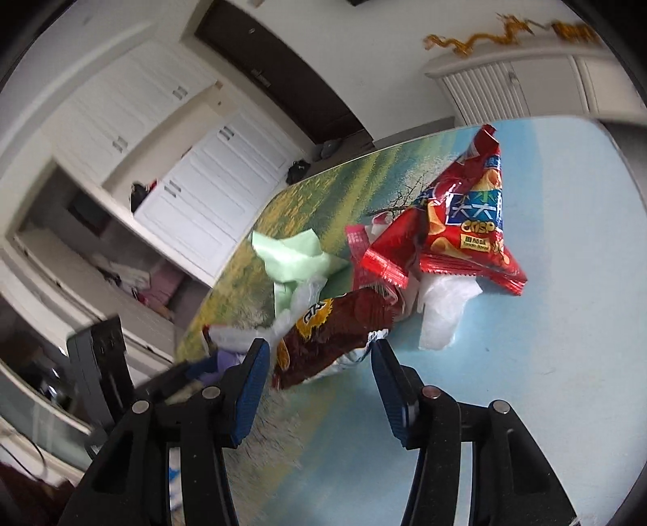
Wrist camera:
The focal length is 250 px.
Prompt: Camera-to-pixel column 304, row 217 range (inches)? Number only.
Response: 12.8

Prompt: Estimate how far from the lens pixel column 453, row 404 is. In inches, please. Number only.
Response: 2.5

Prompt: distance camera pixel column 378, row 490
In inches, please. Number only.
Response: 3.4

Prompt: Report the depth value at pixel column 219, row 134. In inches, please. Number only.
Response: 70.2

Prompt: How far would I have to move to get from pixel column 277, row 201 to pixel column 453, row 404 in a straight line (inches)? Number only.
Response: 18.3

